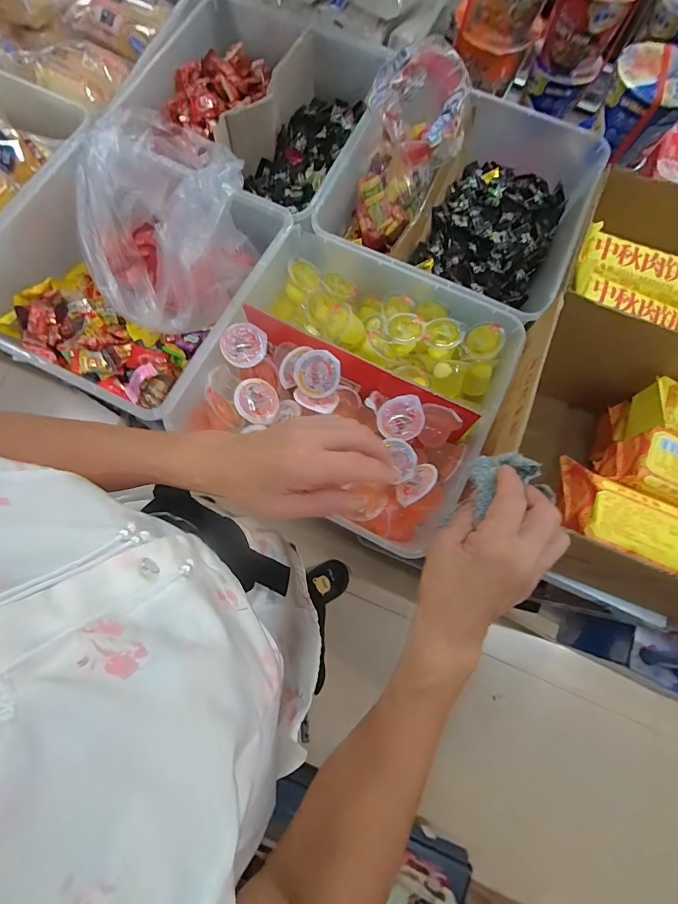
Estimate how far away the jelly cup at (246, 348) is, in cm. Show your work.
Edges: (219, 345), (267, 345)
Actual size ≈ 5.5 cm
Apparent size = 267 - 219 = 48 px
Focal length ≈ 390 px
Depth = focal length × actual size / apparent size = 390 × 5.5 / 48 = 44.7 cm
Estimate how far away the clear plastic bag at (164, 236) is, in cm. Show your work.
Edges: (154, 111), (154, 332)
Actual size ≈ 26.8 cm
Apparent size = 332 - 111 = 221 px
Depth = focal length × actual size / apparent size = 390 × 26.8 / 221 = 47.3 cm
